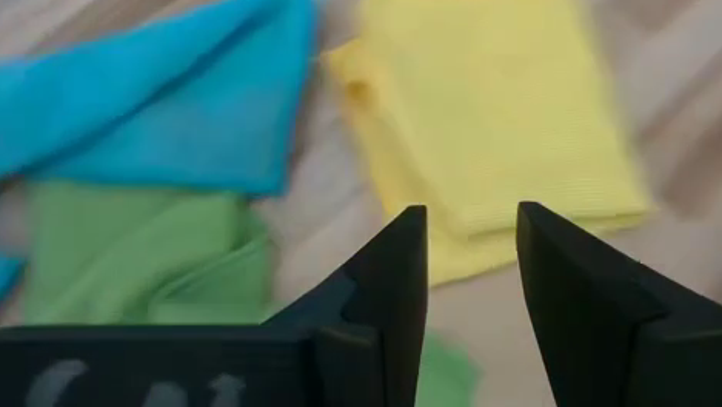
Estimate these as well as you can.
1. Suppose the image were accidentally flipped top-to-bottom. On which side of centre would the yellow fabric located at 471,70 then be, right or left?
right
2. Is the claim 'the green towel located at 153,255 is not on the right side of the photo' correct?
yes
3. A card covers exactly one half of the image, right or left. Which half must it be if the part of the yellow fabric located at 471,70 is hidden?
right
